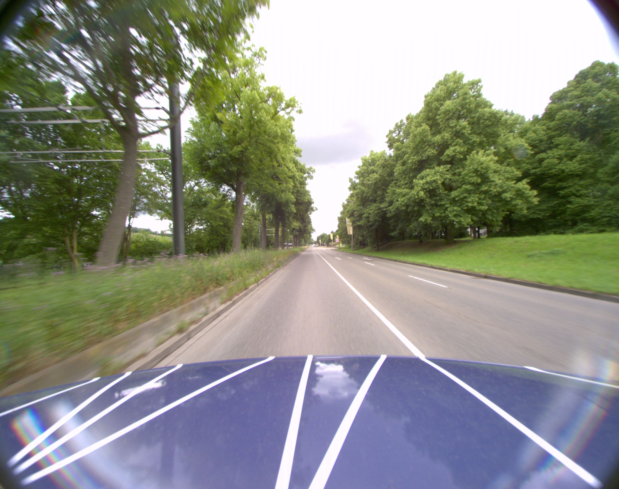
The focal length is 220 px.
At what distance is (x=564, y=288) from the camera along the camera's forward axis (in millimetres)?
6955

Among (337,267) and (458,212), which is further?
(458,212)

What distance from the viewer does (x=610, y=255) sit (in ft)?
30.0

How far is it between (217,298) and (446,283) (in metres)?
9.04

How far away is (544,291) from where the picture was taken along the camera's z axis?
7.43 m

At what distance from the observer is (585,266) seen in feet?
29.8

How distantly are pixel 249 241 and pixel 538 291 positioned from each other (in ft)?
196

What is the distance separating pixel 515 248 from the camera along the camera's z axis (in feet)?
47.6

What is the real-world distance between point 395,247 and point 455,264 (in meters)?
20.5

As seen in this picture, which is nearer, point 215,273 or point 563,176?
point 215,273

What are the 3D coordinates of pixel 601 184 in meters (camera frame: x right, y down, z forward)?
(29.00, -6.21, 21.66)

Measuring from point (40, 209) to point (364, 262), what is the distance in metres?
22.9

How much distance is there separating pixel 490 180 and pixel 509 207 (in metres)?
2.72

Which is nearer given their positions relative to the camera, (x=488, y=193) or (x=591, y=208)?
(x=488, y=193)

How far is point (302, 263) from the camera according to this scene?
20813mm

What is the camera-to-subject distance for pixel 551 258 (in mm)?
10968

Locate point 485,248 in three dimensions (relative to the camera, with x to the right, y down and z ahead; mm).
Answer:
(13408, 95, 16704)

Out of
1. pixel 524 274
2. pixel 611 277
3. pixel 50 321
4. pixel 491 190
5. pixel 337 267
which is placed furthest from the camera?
pixel 491 190

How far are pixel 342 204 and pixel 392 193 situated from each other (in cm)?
2952

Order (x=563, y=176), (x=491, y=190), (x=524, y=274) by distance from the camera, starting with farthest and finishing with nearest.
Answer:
(x=563, y=176) → (x=491, y=190) → (x=524, y=274)

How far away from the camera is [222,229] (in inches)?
1616

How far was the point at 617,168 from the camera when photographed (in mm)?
20116

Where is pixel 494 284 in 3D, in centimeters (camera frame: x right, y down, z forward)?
(765, 156, 906)
